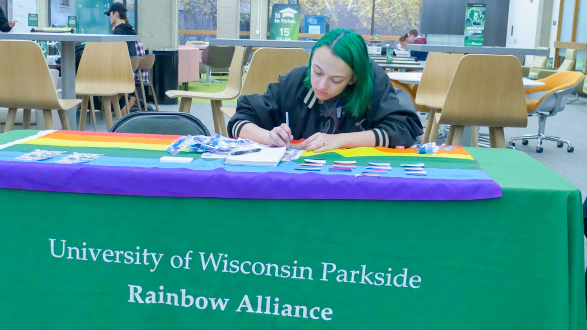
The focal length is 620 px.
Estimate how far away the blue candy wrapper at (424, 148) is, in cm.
171.9
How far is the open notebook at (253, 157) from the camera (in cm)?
151.9
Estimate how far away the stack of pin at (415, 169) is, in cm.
147.9
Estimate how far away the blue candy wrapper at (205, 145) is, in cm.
167.0
